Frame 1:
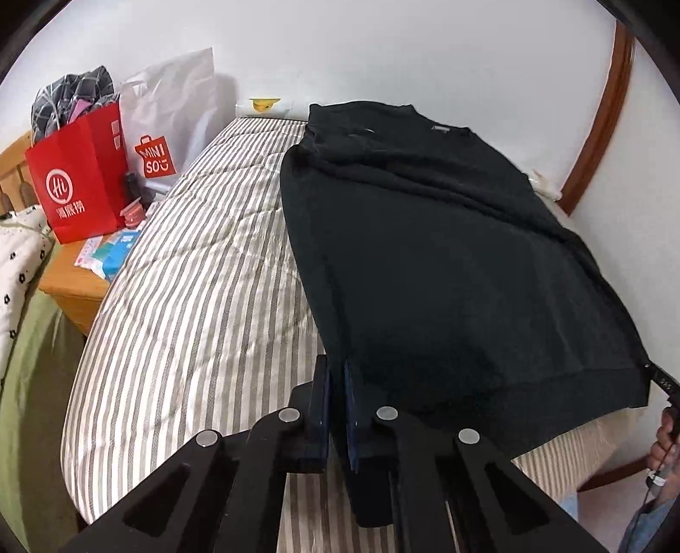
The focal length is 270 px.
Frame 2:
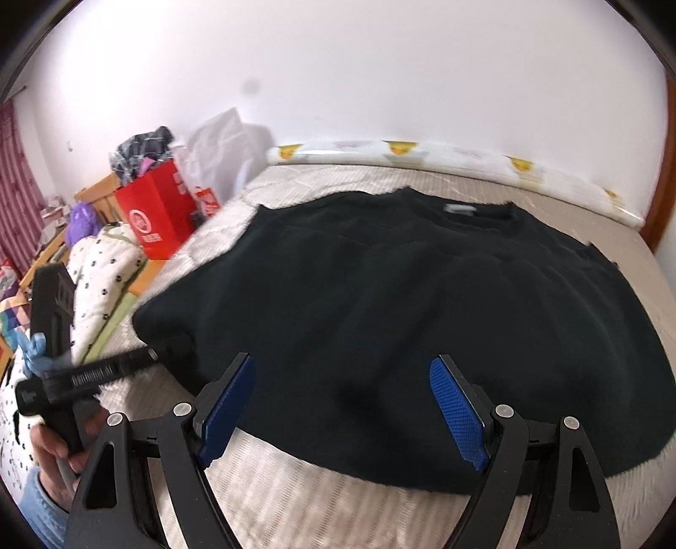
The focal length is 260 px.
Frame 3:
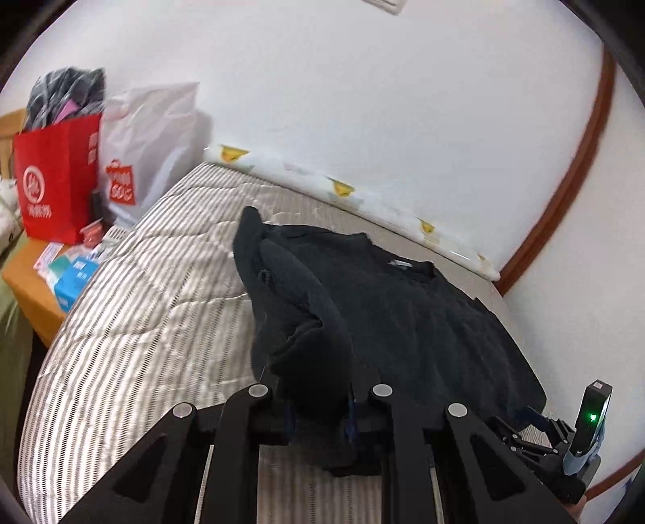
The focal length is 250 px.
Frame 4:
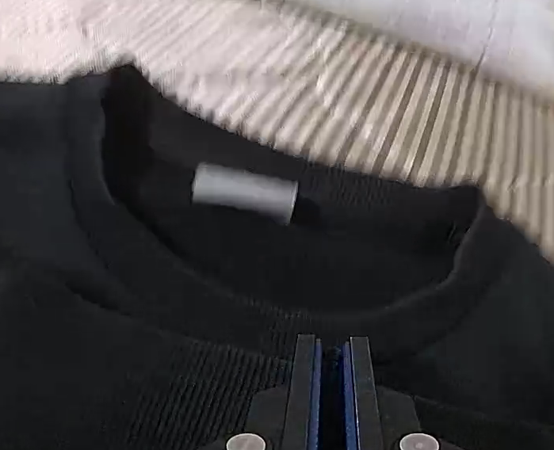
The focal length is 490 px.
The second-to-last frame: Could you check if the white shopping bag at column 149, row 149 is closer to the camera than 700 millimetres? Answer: Yep.
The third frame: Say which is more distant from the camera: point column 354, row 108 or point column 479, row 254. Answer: point column 479, row 254
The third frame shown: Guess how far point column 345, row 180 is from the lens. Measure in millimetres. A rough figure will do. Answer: 526
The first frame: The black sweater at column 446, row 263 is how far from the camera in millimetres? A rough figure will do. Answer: 216
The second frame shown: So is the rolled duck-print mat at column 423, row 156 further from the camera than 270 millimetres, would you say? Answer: Yep.
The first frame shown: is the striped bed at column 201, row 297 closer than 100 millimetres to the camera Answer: Nope.
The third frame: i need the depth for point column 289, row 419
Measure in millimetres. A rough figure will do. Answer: 69
